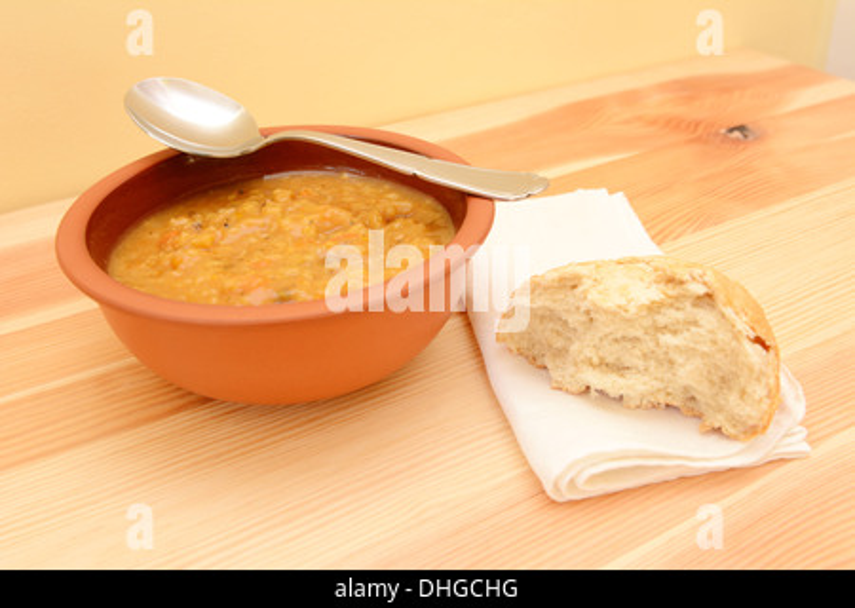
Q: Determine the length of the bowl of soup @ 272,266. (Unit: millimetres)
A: Somewhere around 158 millimetres.
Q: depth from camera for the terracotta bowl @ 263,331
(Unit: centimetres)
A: Looks like 42.9 centimetres.
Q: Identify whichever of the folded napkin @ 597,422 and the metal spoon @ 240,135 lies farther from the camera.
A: It's the metal spoon.
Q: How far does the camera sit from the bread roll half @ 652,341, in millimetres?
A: 463 millimetres, roughly.
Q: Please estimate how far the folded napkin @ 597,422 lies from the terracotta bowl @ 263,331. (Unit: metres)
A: I get 0.128 metres.
